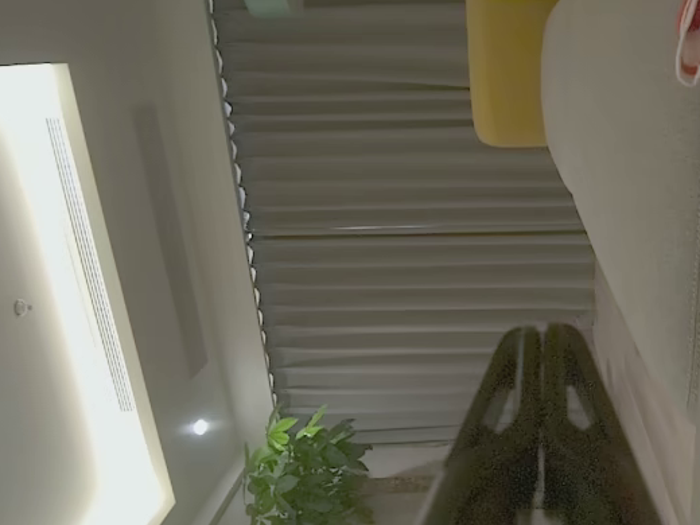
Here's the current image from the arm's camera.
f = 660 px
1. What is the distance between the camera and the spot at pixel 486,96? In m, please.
Looks like 2.730 m.
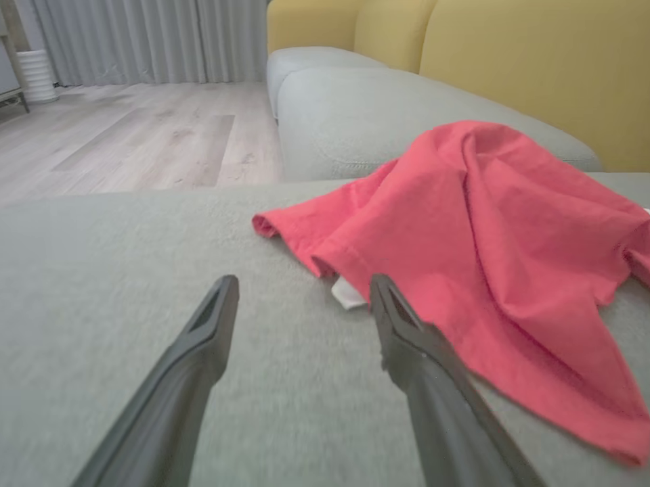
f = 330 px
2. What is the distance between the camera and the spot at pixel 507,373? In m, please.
Looks like 0.161 m.
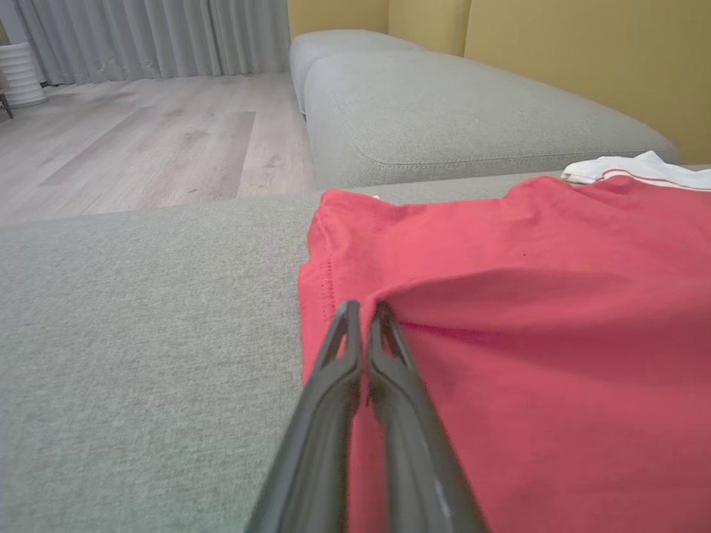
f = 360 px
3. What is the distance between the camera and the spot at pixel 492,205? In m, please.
Looks like 0.268 m.
